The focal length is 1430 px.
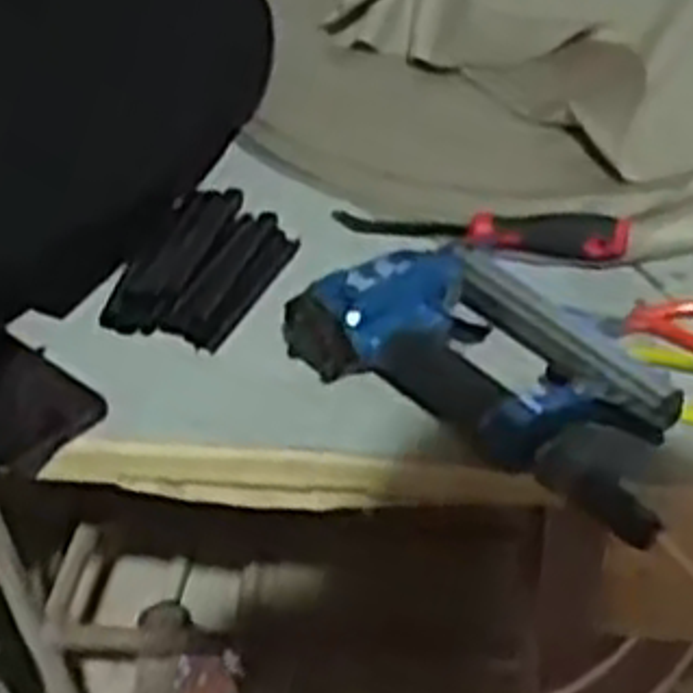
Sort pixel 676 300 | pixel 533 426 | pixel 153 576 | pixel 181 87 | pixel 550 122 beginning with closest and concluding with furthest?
pixel 533 426 → pixel 676 300 → pixel 550 122 → pixel 181 87 → pixel 153 576

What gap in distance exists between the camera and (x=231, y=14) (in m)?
1.19

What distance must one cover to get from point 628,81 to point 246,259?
31.6 centimetres

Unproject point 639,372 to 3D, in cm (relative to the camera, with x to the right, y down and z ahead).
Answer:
(16.6, 1.5, 79.7)

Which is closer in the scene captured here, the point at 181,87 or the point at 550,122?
the point at 550,122

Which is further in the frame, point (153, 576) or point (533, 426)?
point (153, 576)

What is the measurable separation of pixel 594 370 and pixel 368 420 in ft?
0.43

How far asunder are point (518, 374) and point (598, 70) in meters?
0.31

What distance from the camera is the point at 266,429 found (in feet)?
2.76

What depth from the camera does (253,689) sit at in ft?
3.71

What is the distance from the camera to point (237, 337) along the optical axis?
0.93 meters

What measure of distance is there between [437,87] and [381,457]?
0.37 metres

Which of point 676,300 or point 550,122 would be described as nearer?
point 676,300

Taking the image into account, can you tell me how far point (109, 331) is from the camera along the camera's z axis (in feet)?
2.95

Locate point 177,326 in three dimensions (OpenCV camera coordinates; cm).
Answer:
(-10.0, -1.2, 87.9)

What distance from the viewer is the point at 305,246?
0.98 metres

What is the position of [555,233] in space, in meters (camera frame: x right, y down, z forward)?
(0.134, -0.073, 0.910)

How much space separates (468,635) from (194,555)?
1.322 feet

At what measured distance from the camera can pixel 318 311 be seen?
822 mm

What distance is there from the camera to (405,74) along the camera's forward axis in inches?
42.49

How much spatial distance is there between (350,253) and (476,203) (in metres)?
0.10

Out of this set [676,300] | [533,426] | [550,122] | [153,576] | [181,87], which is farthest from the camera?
[153,576]

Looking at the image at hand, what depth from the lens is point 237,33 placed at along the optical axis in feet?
3.89
